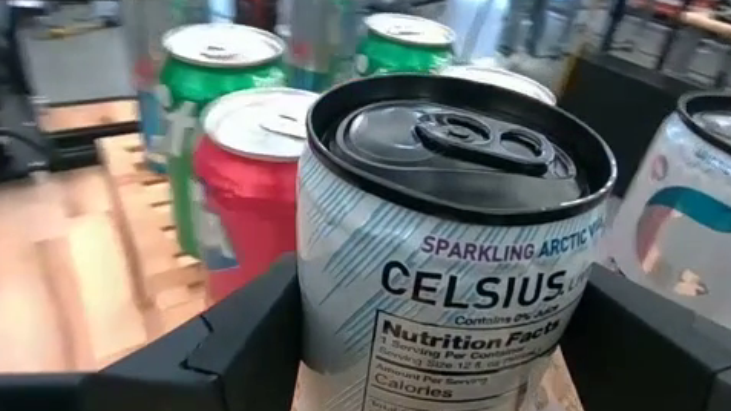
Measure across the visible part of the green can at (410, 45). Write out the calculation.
Physical span ≈ 5.4 cm
Endpoints: (360, 45), (452, 45)
Span in the image = 452 − 360 = 92 px
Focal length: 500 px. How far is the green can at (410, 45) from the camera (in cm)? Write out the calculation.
Depth = focal length × physical span / span in the image = 500 × 5.4 / 92 = 29.3 cm
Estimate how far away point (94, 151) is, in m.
0.640
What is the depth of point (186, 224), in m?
0.271
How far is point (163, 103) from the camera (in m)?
0.236
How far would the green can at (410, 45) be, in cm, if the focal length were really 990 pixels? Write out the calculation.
Depth = focal length × physical span / span in the image = 990 × 5.4 / 92 = 58.1 cm
